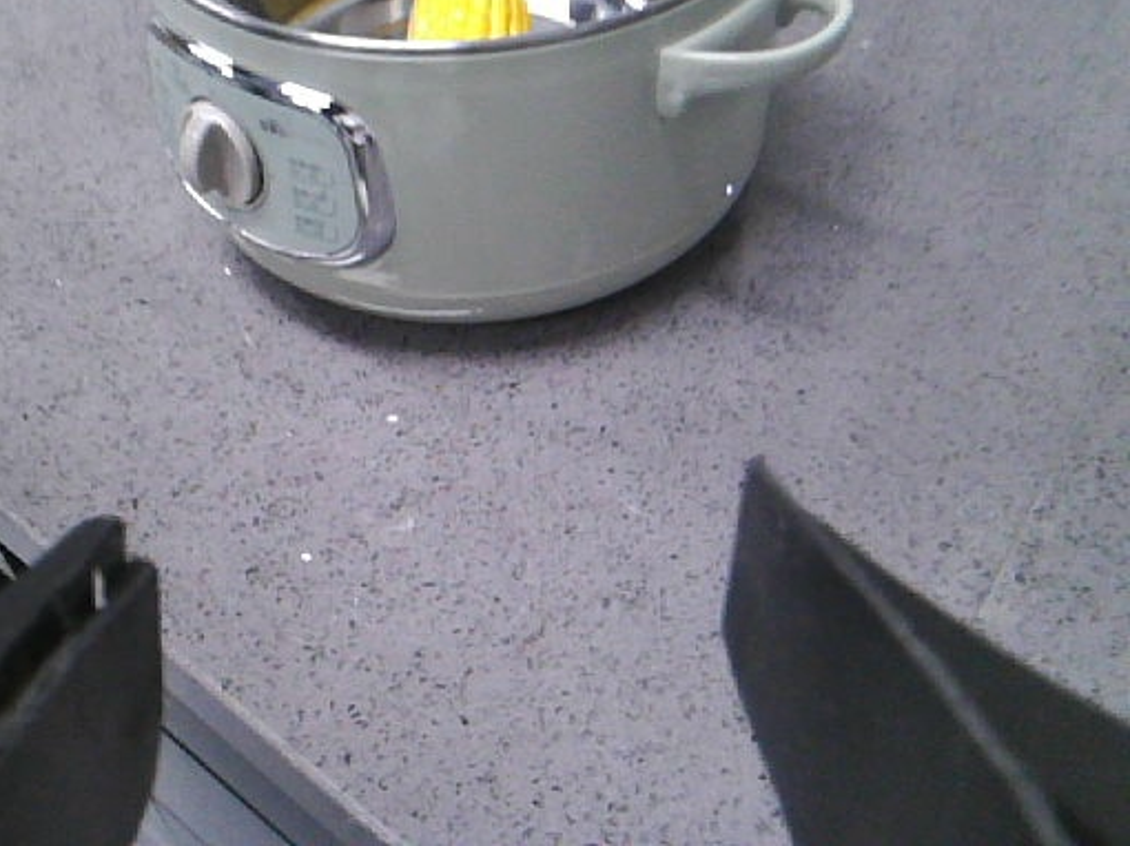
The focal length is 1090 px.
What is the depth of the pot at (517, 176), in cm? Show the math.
Physical size ≈ 22.9 cm
Edges: (151, 52), (834, 52)
Size in pixels = 834 - 151 = 683 px
Depth = focal length · physical size / size in pixels = 1090 · 22.9 / 683 = 36.5 cm
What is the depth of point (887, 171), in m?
0.481
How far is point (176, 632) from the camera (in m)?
0.345
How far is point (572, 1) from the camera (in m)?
0.502
